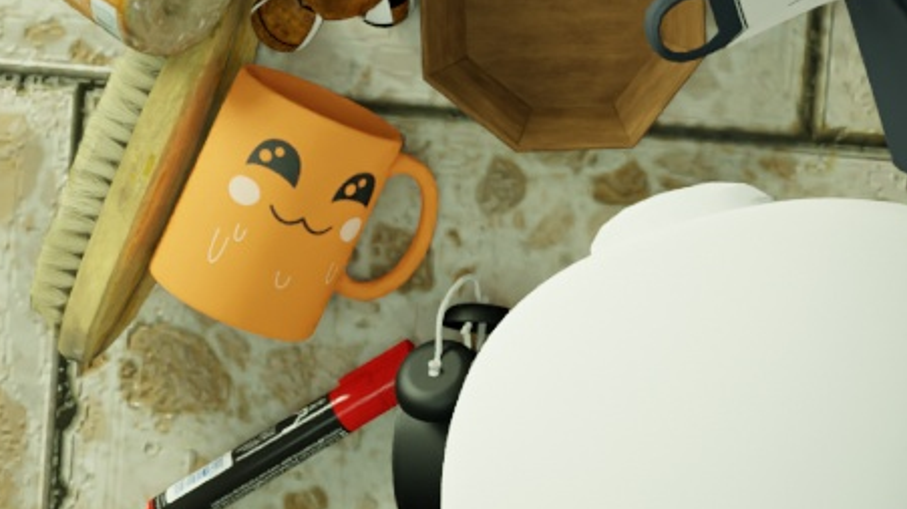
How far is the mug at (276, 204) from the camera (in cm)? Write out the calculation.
Edge pixels: (357, 104), (250, 333)
Actual size ≈ 11.1 cm
Size in the image = √((357 - 250)² + (333 - 104)²) = 253 px
Focal length ≈ 1850 px
Distance = focal length × actual size / size in the image = 1850 × 11.1 / 253 = 81.2 cm
